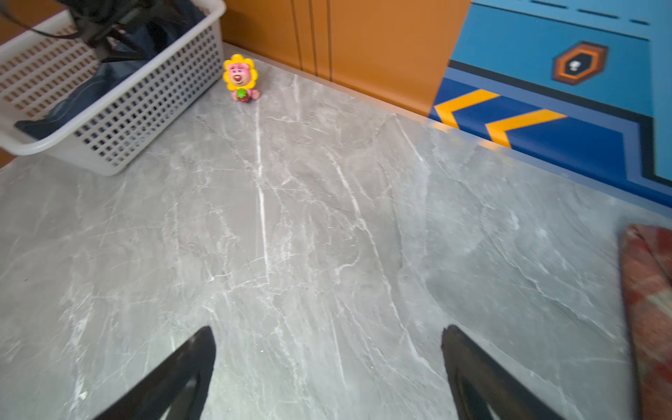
- Give me the signed offset of the small flower toy from the camera along each of the axes x right, y up, z backward, in mm.
= (-145, 201, -396)
